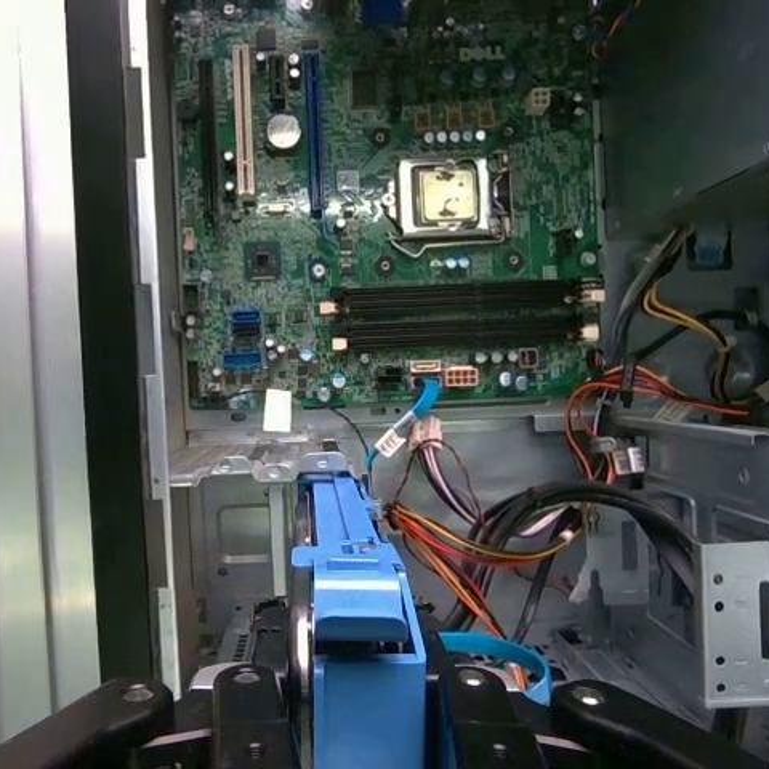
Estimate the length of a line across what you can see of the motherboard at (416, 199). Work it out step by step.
True size ≈ 24.5 cm
Edge pixels: (179, 205), (595, 196)
Size in the image = √((595 − 179)² + (205 − 196)²) = 416 px
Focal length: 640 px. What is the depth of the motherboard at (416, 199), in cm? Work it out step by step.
Depth = focal length × true size / size in the image = 640 × 24.5 / 416 = 37.7 cm
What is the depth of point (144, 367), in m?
0.223
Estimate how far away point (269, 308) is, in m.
0.374
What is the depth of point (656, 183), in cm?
32.3
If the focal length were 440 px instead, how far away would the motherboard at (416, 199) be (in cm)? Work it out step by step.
Depth = focal length × true size / size in the image = 440 × 24.5 / 416 = 25.9 cm
